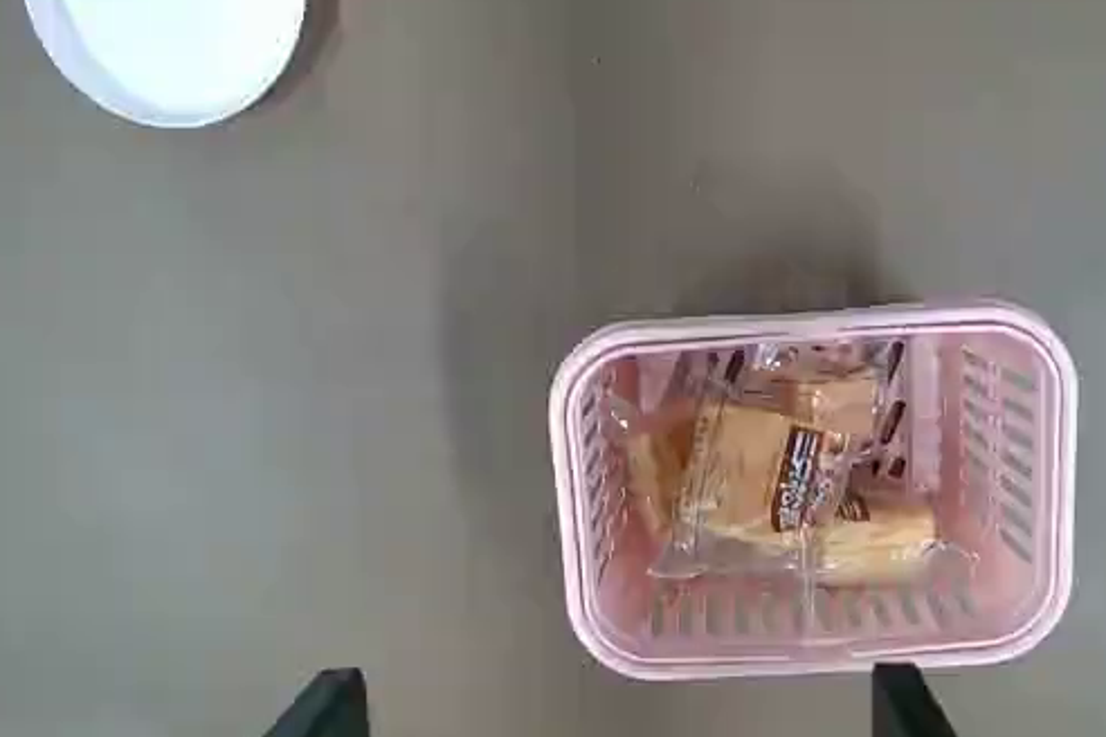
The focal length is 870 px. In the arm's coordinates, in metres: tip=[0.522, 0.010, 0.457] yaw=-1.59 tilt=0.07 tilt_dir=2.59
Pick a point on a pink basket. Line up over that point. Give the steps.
Pink basket: at (983, 439)
Where the gripper would land: (687, 331)
Offset right in the picture ~ 0.185 m
Offset up in the picture ~ -0.058 m
Picture right, in the arm's axes = (cos(yaw), sin(yaw)) = (cos(-1.59), sin(-1.59)) = (-0.019, -1.000)
Picture up, in the arm's axes = (-sin(yaw), cos(yaw)) = (1.000, -0.019)
Move = offset right * picture right + offset up * picture up = 0.185 * (-0.019, -1.000) + (-0.058) * (1.000, -0.019) = (-0.062, -0.184) m
New position = tip + move = (0.522, 0.010) + (-0.062, -0.184) = (0.460, -0.174) m
Length of the move = sqrt((-0.062)**2 + (-0.184)**2) = 0.194 m
Lined up before moving (within 0.02 m)? 0.194 >= 0.02, so no
